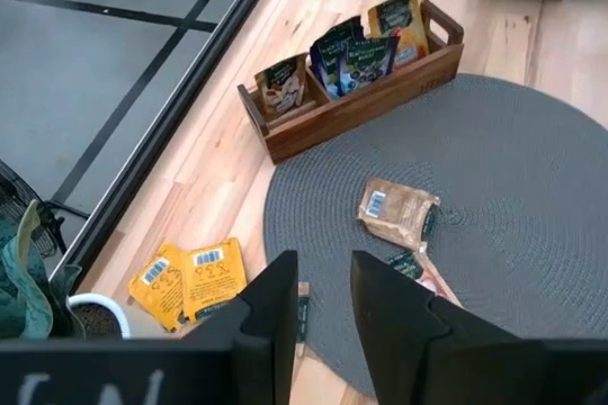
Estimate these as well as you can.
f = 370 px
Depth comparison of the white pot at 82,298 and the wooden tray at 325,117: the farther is the wooden tray.
